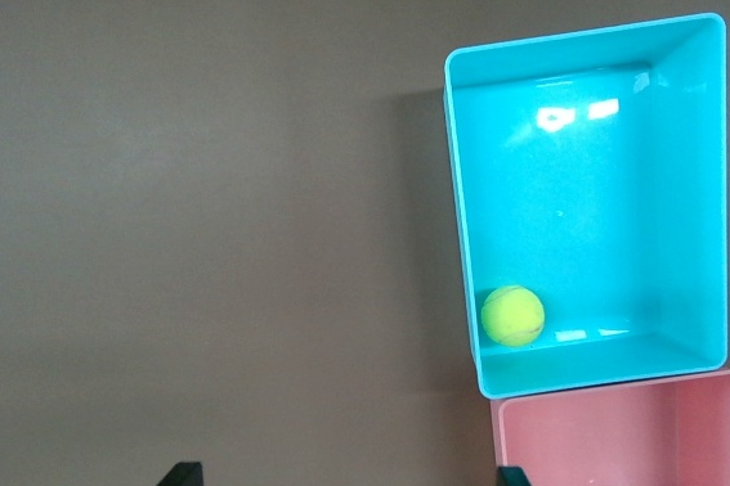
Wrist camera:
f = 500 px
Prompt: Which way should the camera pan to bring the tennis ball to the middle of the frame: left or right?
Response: right

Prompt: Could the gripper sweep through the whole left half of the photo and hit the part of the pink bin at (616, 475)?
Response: no

